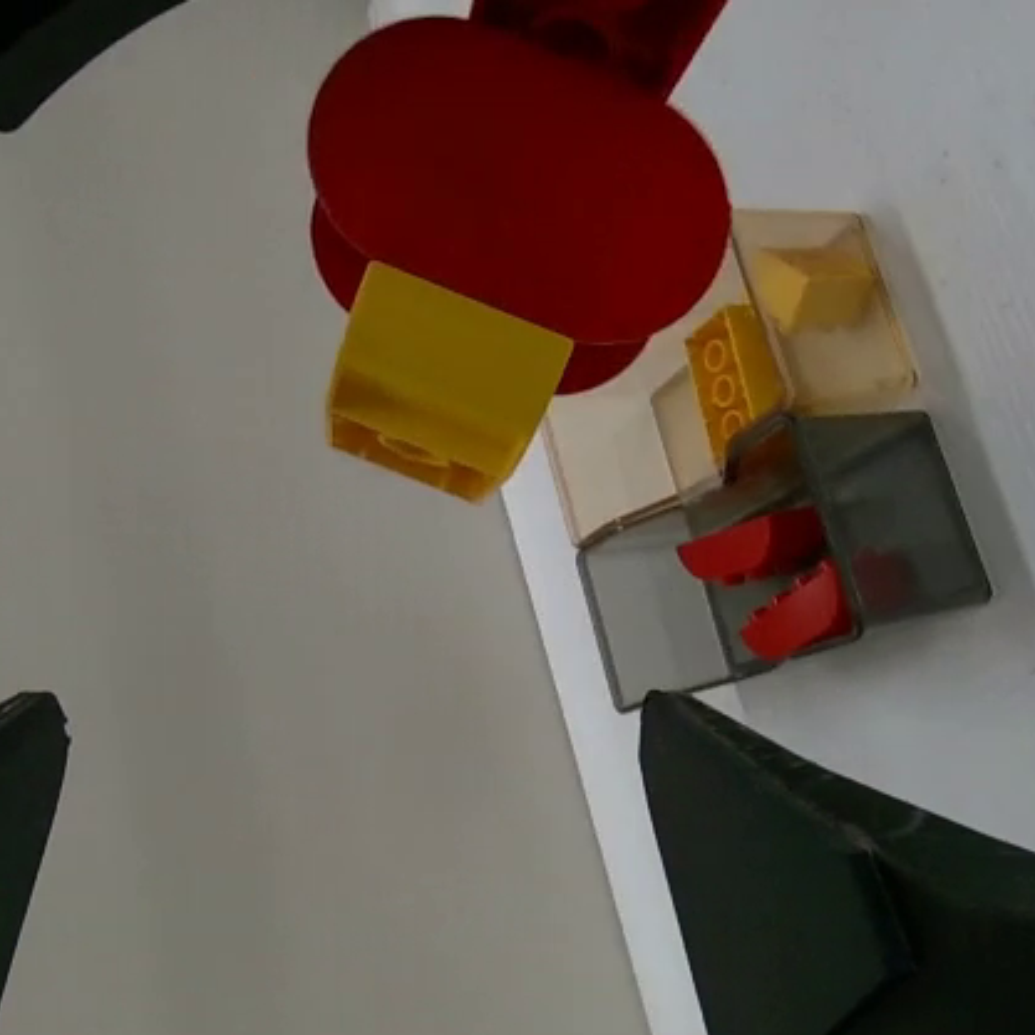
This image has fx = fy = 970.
Does the small yellow block near [443, 383] surpass 3 inches in width? True or false?
false

